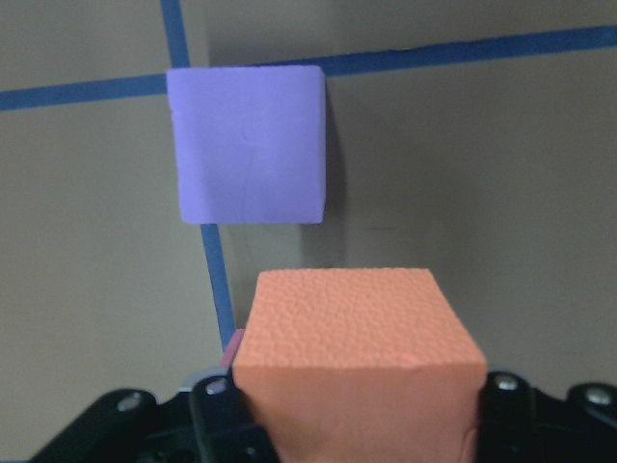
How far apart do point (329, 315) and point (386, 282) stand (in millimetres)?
28

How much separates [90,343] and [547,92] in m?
0.295

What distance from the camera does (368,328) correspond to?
0.125 m

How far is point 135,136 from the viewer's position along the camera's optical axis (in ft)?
0.791

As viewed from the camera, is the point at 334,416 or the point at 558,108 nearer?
the point at 334,416

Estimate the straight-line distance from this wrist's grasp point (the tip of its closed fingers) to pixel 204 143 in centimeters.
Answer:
9.2

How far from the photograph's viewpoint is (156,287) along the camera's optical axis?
10.46 inches

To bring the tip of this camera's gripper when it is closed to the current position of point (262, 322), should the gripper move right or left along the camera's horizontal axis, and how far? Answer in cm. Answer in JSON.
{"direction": "left", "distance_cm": 2.7}

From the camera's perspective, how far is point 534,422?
0.096 metres

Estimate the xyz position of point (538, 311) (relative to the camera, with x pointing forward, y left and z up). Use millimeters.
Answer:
(254, -125, -46)

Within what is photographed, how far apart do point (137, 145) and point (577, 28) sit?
22.8 centimetres

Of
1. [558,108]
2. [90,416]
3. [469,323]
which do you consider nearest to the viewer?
[90,416]

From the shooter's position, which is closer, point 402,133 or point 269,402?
point 269,402

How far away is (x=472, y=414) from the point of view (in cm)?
8.8

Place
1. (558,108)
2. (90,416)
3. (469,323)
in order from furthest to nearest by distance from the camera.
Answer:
(469,323) → (558,108) → (90,416)

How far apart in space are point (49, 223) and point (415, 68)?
21.9 centimetres

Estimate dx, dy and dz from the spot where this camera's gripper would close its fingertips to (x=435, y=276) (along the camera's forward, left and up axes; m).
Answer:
(0.093, -0.055, 0.013)

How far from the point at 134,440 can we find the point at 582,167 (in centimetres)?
23.5

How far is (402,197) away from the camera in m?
0.241

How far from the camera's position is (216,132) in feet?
0.571

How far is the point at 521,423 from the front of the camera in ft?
0.320

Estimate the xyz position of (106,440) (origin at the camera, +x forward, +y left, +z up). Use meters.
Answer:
(0.089, 0.042, -0.042)

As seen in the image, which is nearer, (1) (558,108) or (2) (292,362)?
(2) (292,362)

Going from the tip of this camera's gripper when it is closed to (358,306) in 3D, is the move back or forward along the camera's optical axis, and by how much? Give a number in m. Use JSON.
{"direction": "back", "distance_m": 0.024}

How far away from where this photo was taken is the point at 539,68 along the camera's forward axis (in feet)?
0.717

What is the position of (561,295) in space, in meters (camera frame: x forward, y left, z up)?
(0.251, -0.137, -0.036)

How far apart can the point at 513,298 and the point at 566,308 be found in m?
0.030
